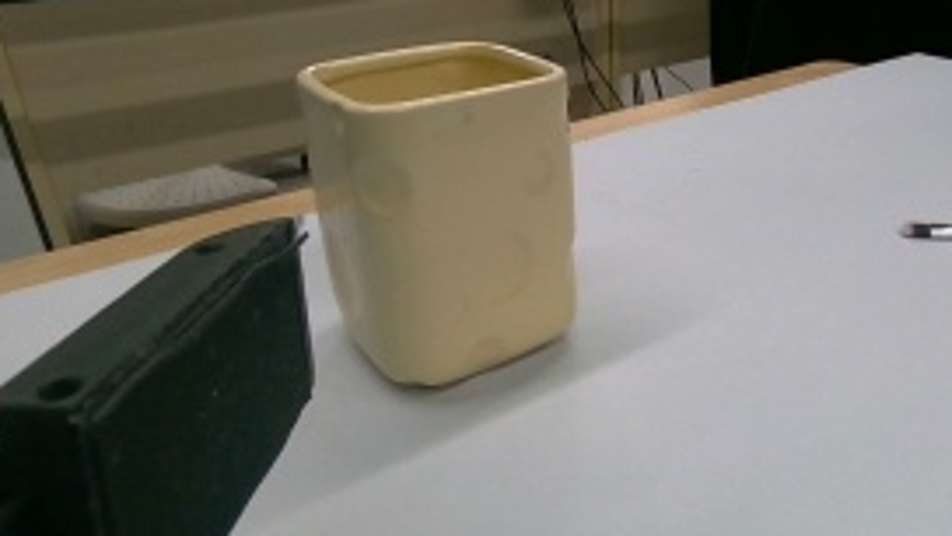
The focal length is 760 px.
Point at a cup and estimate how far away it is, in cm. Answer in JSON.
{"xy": [439, 120], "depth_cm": 24.0}
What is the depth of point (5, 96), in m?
1.167
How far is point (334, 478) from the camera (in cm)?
24.2
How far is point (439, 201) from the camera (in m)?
0.250
